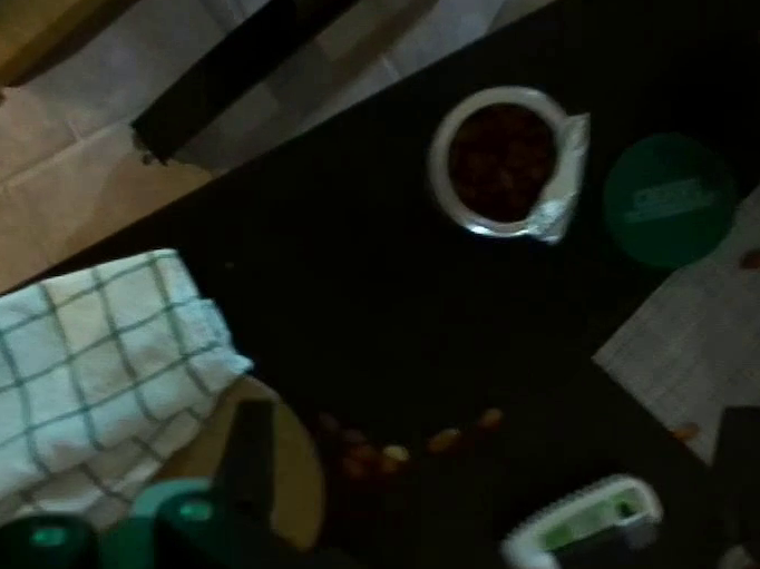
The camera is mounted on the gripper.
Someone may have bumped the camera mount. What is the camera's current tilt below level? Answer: 85°
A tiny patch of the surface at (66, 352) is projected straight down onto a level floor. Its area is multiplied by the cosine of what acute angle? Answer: 21°
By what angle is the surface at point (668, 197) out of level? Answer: 1°
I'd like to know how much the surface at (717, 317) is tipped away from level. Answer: 1°
